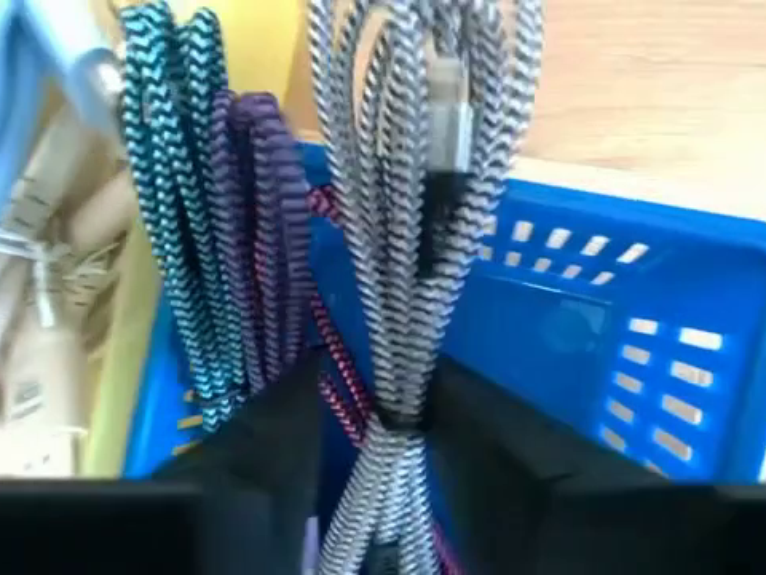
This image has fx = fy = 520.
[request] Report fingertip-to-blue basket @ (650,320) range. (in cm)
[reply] 6.8
